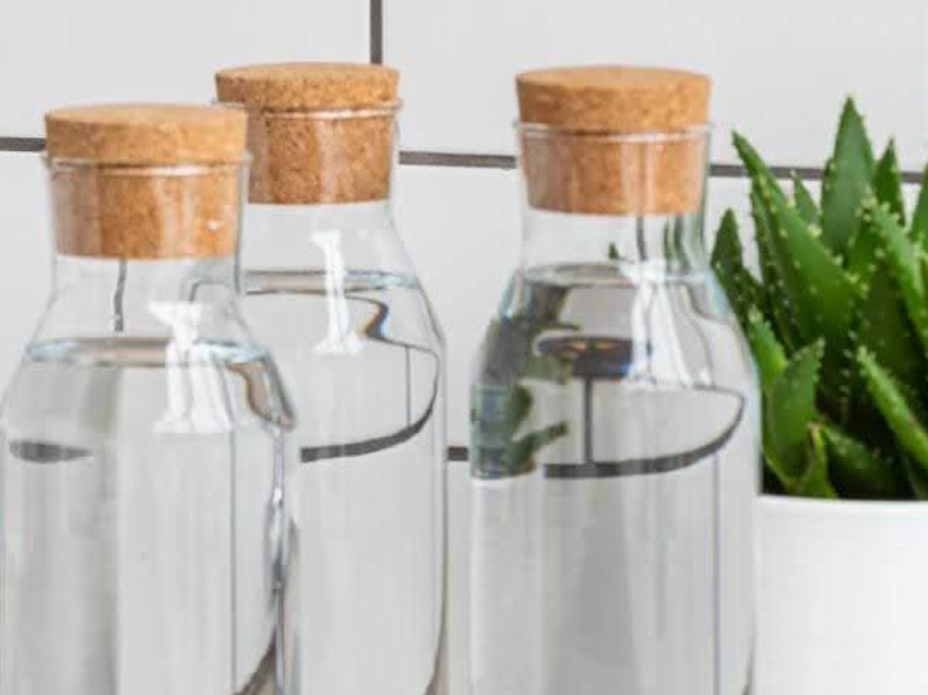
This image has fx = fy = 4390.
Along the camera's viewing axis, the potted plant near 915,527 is 144 centimeters out.
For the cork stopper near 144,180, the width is 6 centimeters.
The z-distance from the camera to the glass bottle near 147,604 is 130 centimeters.
